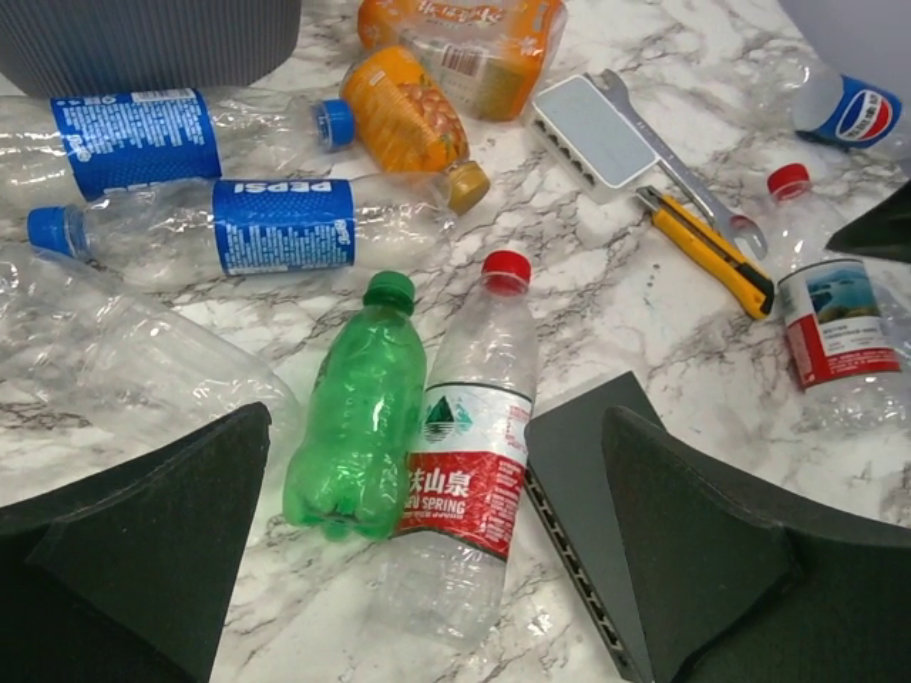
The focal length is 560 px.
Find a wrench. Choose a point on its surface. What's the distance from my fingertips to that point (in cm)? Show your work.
Where the fingertips would meet: at (434, 419), depth ~ 14.9 cm
Wrench: at (738, 228), depth ~ 47.9 cm
Forward = object depth - fingertip depth = 47.9 - 14.9 = 33.0 cm
Right of the fingertips ~ 24.7 cm
Down from the fingertips ~ -12.3 cm
Total distance = sqrt(forward**2 + right**2 + down**2) = sqrt(33.0**2 + 24.7**2 + (-12.3)**2) = 43.0 cm
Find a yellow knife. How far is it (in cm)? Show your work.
Position in the image: (701, 242)
Opposite edges: (644, 187), (771, 308)
Span in pixels = sqrt((771 - 644)**2 + (308 - 187)**2) = 175 px
Real span ~ 14.1 cm
Distance = focal length * real span / span in pixels = 560 * 14.1 / 175 = 45.1 cm
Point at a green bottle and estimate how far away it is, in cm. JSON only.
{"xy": [346, 483], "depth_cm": 25.9}
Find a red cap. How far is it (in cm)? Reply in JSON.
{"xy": [792, 174], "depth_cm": 46.7}
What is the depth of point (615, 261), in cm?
43.7
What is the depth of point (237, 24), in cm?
35.4
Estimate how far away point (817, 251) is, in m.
0.51
